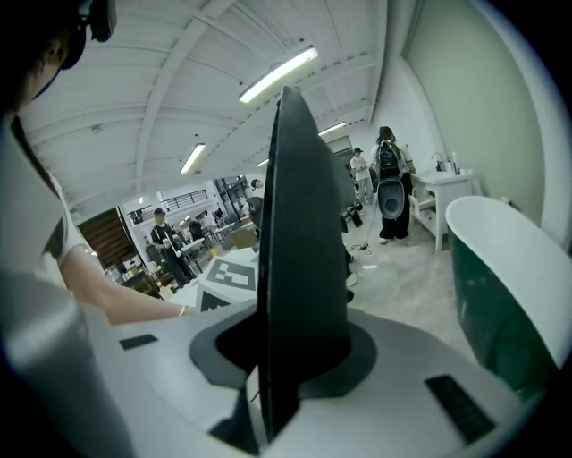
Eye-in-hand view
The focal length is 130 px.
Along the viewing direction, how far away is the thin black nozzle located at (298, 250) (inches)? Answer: 2.4 in or so.
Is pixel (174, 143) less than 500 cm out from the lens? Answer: yes
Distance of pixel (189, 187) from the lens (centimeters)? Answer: 446.9 cm.
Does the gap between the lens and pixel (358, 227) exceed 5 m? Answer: no
